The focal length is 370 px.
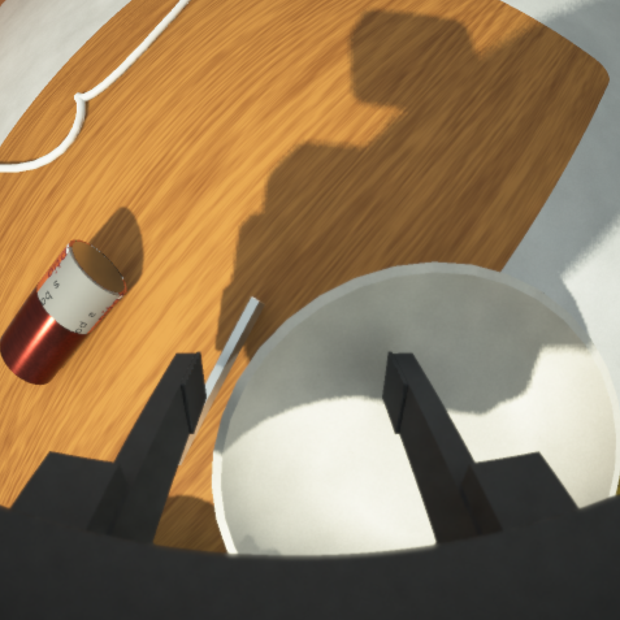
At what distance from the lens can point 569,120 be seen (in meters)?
0.127

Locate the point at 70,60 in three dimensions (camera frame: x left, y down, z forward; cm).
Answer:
(17.8, -19.0, 18.9)

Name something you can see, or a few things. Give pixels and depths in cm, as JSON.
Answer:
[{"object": "battery", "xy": [61, 312], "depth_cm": 12.0}, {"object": "bowl", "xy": [335, 432], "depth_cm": 12.3}]

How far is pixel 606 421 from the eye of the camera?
87mm

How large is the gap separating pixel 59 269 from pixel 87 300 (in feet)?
0.058

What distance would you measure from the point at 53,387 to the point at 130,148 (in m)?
0.128

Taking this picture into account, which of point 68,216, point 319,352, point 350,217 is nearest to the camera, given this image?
point 319,352

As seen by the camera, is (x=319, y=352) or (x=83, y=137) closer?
(x=319, y=352)

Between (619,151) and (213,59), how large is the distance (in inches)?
8.41

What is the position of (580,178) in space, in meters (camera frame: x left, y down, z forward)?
(-0.119, -0.057, 0.123)

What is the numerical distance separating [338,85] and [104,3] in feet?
0.819

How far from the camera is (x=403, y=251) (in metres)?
0.132

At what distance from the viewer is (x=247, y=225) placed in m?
0.143

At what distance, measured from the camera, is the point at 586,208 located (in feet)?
0.399

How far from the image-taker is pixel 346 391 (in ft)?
0.402

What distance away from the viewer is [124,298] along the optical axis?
14.8 cm

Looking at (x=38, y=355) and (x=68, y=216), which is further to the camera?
(x=68, y=216)

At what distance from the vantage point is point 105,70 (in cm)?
17.7
